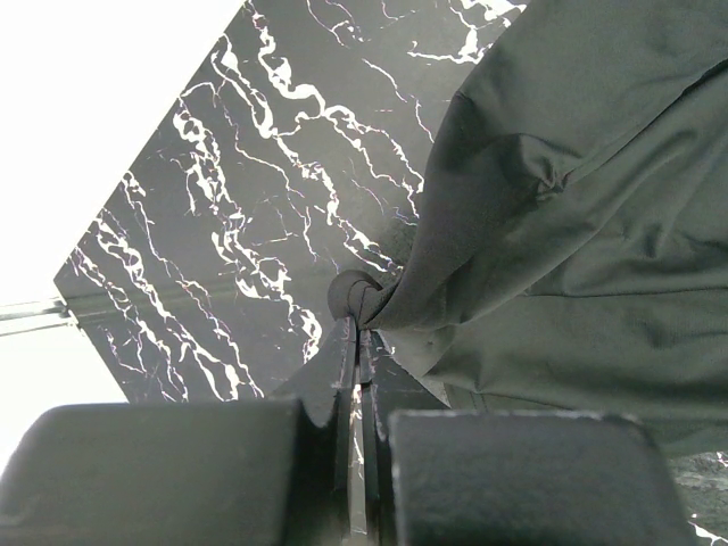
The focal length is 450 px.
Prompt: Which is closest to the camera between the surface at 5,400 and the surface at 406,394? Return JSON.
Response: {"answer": "surface at 406,394"}

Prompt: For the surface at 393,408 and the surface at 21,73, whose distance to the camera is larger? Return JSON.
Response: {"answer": "surface at 21,73"}

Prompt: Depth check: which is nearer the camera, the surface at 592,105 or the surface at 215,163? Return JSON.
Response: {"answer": "surface at 592,105"}

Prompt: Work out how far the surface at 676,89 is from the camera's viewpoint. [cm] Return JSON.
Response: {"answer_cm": 28}

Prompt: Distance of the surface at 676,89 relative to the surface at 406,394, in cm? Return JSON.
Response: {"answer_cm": 30}

